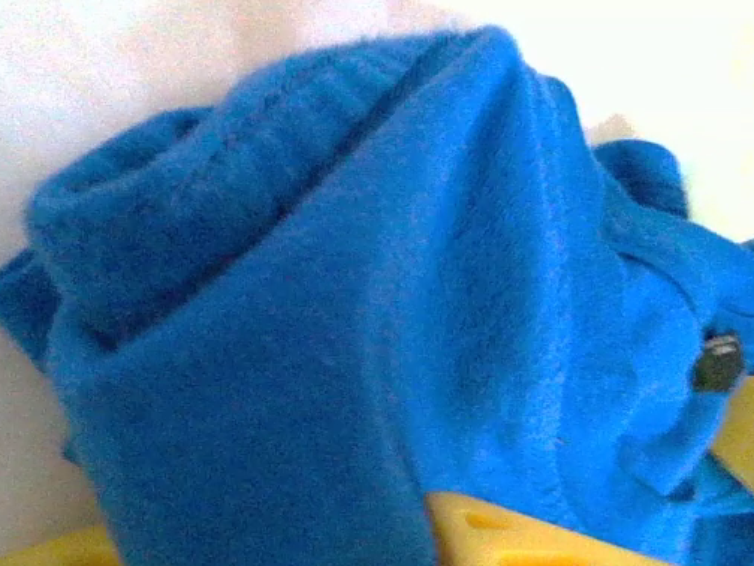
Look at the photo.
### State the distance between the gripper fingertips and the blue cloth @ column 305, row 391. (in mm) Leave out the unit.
40

